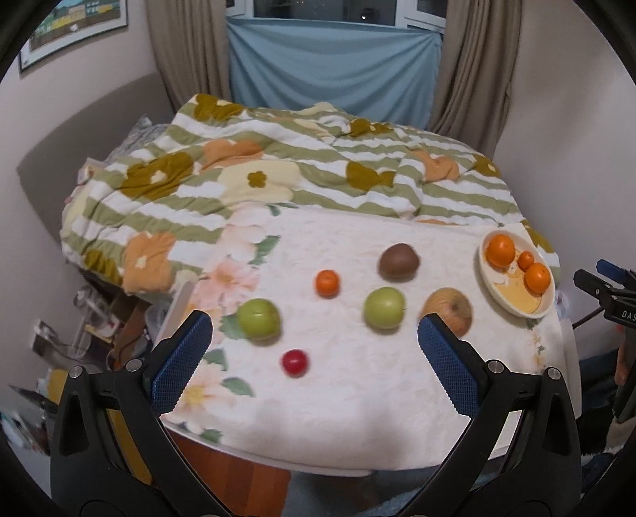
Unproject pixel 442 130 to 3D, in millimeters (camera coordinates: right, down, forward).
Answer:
(769, -690, 1239)

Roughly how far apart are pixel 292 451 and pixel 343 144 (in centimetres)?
108.2

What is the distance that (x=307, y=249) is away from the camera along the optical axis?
38.9cm

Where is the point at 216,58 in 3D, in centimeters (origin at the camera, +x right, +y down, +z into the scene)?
(-57.2, -106.6, 102.1)

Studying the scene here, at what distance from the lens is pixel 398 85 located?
4.014 feet

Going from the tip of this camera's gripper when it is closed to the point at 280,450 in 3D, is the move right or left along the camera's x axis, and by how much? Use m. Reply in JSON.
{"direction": "left", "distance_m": 0.039}

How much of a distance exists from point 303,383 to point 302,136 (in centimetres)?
90.2

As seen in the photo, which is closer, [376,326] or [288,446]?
[288,446]

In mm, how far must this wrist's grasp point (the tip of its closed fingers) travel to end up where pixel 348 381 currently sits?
186

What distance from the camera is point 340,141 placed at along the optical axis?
104.8 centimetres

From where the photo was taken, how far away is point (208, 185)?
76.9 centimetres

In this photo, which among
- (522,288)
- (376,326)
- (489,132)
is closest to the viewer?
(376,326)

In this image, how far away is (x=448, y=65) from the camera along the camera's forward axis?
93.1cm

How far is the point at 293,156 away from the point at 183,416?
2.858 ft

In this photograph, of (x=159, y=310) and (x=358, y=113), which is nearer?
(x=159, y=310)

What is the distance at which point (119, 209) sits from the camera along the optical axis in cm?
65.9

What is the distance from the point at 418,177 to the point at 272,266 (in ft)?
2.170

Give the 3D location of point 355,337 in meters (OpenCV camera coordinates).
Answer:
(0.050, 0.121, 0.296)

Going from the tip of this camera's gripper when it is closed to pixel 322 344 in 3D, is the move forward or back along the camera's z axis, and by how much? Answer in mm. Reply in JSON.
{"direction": "forward", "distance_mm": 159}

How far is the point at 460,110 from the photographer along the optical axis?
1.099 meters

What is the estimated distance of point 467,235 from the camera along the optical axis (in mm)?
419

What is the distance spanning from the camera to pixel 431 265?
0.370 metres

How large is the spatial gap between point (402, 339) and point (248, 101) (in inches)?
64.95

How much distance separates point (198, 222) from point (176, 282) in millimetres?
201

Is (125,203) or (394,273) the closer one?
(394,273)

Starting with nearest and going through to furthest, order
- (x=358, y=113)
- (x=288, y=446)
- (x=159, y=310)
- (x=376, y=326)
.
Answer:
(x=288, y=446) < (x=376, y=326) < (x=159, y=310) < (x=358, y=113)

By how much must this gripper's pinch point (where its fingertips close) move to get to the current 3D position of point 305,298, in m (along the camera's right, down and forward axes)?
(-0.015, 0.041, 0.202)
